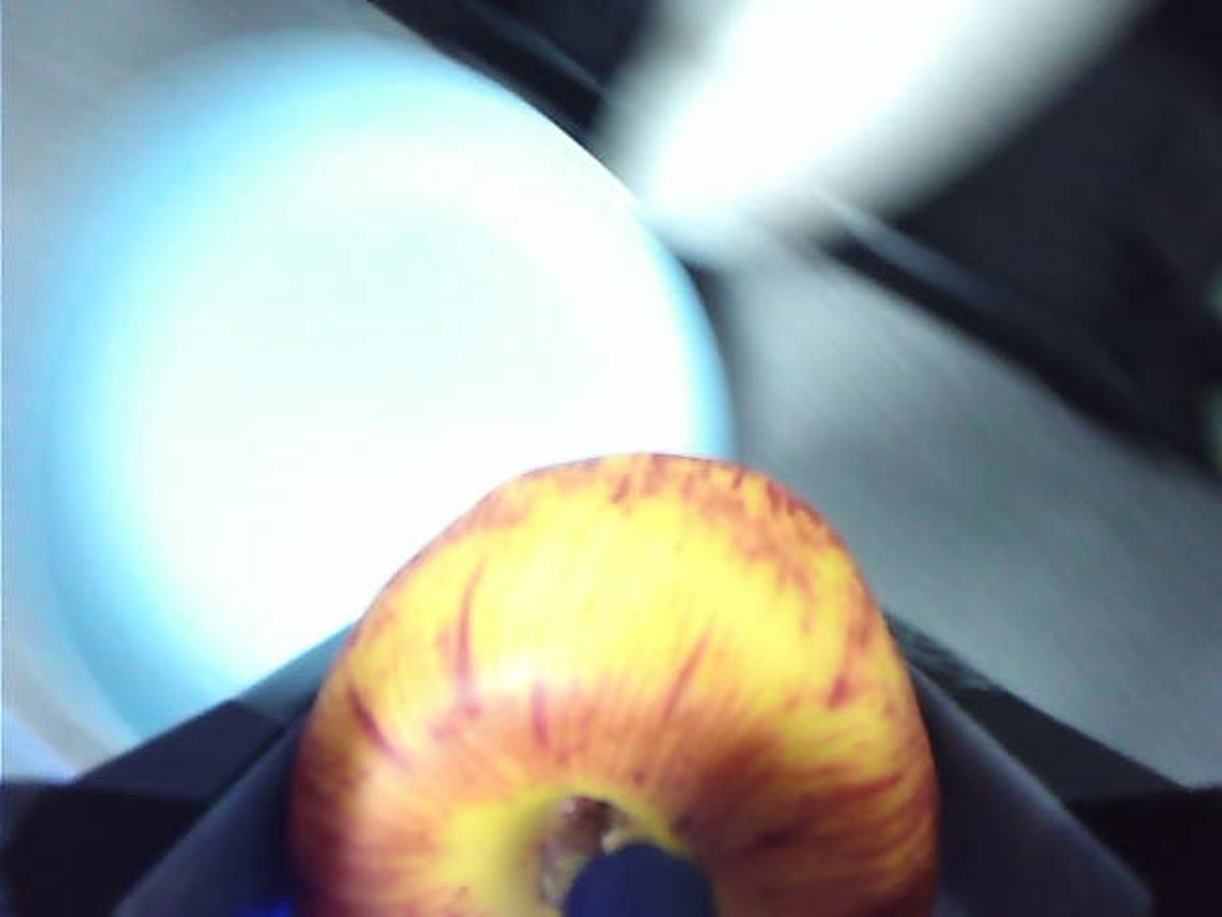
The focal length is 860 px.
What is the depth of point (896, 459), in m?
0.234
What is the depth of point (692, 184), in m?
0.238
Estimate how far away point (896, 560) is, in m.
0.231
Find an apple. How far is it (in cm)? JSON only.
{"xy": [638, 650], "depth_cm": 7.4}
